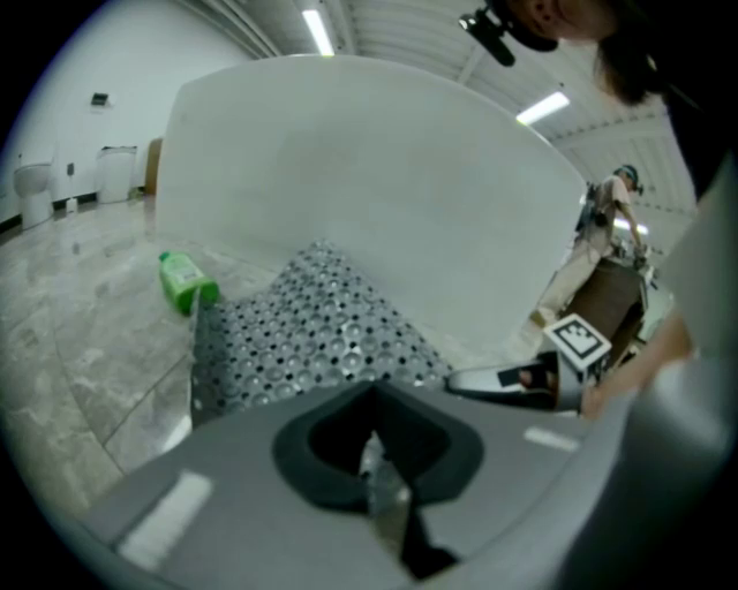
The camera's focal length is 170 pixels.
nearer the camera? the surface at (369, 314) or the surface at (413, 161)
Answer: The surface at (369, 314)
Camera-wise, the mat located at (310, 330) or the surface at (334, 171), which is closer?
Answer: The mat located at (310, 330)
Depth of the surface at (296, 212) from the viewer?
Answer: About 35.2 centimetres
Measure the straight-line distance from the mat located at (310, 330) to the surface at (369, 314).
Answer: About 8.3 centimetres
